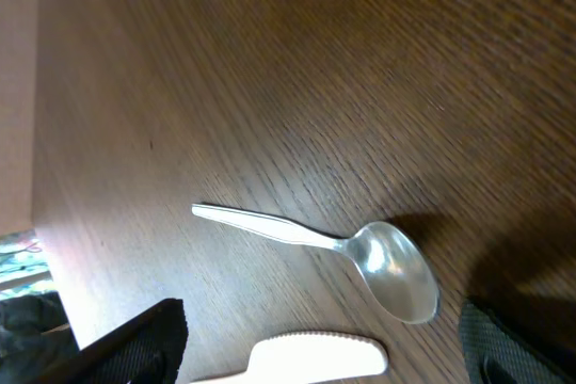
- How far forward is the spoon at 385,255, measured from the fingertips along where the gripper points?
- 0.015 metres
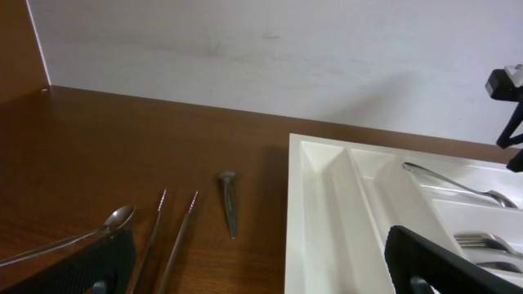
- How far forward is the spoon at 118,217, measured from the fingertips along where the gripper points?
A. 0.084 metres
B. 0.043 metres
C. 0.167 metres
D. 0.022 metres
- C
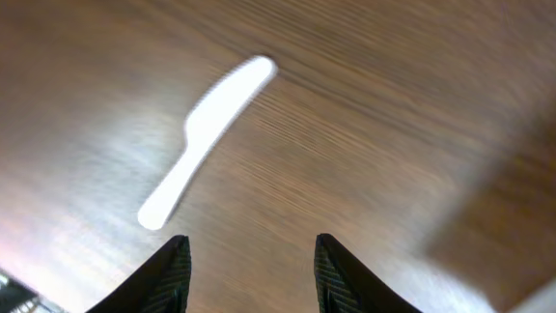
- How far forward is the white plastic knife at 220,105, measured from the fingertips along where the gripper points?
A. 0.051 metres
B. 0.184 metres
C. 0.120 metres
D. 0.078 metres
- C
